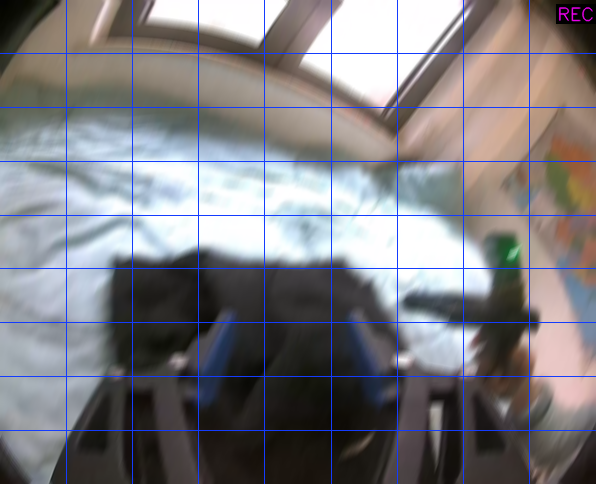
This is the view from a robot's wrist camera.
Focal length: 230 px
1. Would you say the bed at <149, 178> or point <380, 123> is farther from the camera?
point <380, 123>
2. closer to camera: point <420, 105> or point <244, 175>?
point <244, 175>
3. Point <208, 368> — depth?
2.9 inches
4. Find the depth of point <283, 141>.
25.1 inches
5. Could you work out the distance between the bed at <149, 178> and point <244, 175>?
8.1 inches
